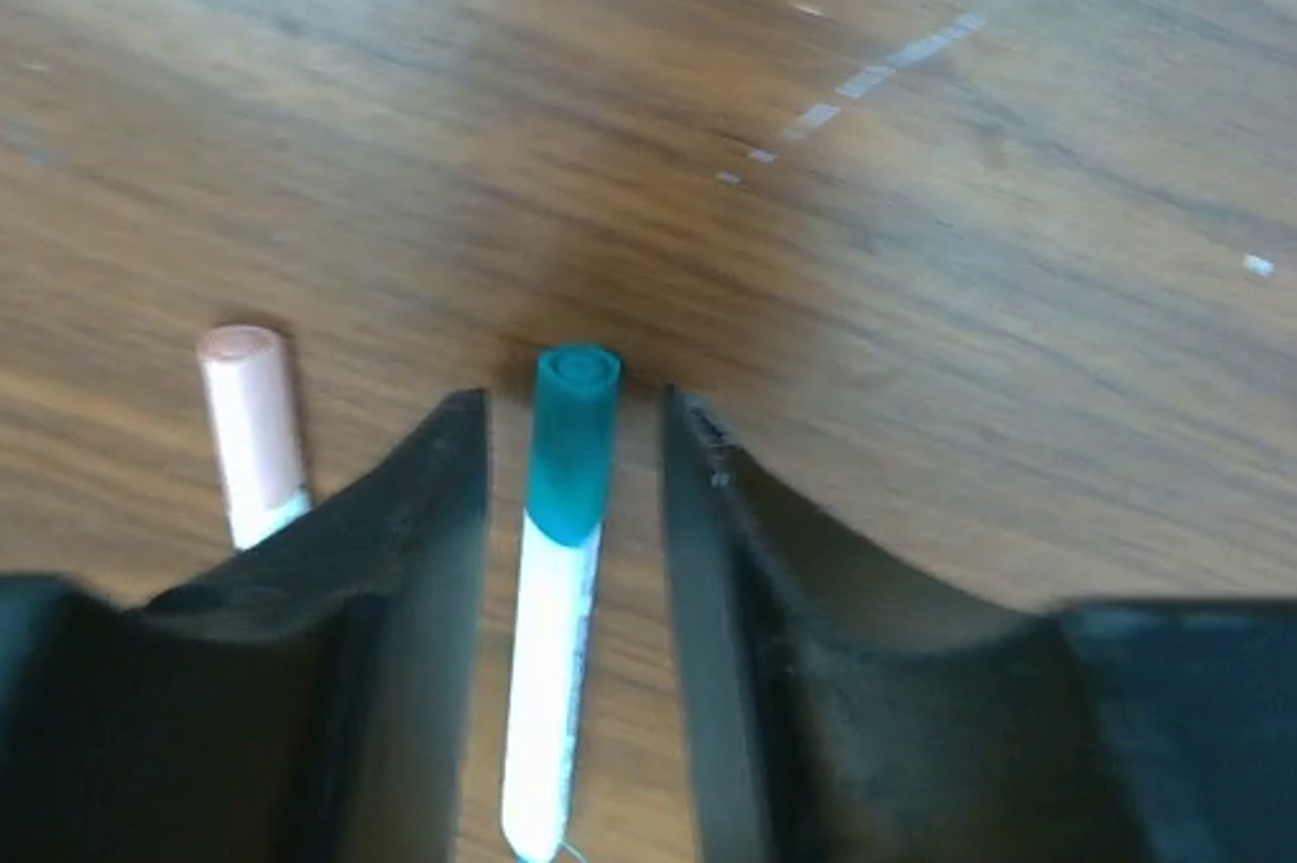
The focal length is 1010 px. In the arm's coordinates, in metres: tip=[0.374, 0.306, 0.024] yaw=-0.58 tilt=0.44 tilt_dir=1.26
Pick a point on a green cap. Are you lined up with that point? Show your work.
Green cap: at (578, 379)
Where the gripper would land: (570, 407)
Offset right in the image ≈ 0.001 m
Offset up in the image ≈ 0.004 m
Image right, in the arm's axes = (cos(yaw), sin(yaw)) = (cos(-0.58), sin(-0.58)) = (0.836, -0.548)
Image up, in the arm's axes = (-sin(yaw), cos(yaw)) = (0.548, 0.836)
Move = offset right · image right + offset up · image up = 0.001 · (0.836, -0.548) + 0.004 · (0.548, 0.836) = (0.003, 0.003) m
Goal = tip + move = (0.374, 0.306) + (0.003, 0.003) = (0.377, 0.309) m
Length of the move = √(0.003² + 0.003²) = 0.004 m
Lined up (within 0.02 m)? 0.004 < 0.02, so yes
